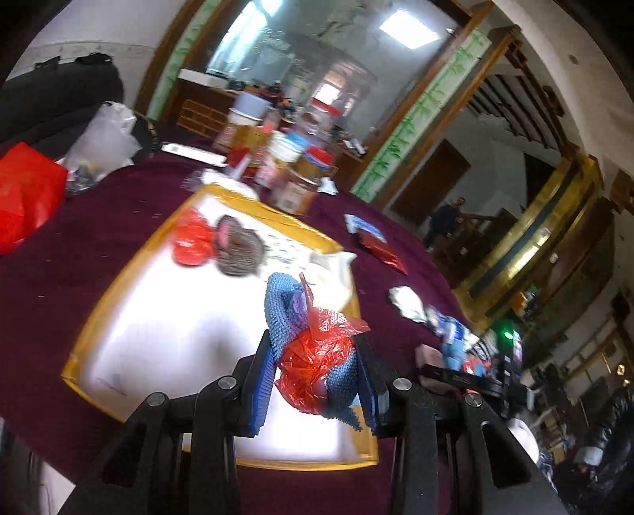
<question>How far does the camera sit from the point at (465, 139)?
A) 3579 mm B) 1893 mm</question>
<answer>A</answer>
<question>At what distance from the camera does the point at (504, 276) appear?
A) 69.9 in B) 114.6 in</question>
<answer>A</answer>
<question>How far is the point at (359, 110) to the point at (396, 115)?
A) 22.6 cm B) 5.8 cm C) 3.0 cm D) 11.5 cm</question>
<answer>A</answer>
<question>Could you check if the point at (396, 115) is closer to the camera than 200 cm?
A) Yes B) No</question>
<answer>A</answer>
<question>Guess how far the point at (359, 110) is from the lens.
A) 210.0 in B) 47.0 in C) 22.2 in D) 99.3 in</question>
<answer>B</answer>
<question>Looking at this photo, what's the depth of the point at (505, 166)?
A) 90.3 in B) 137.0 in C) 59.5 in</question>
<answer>B</answer>
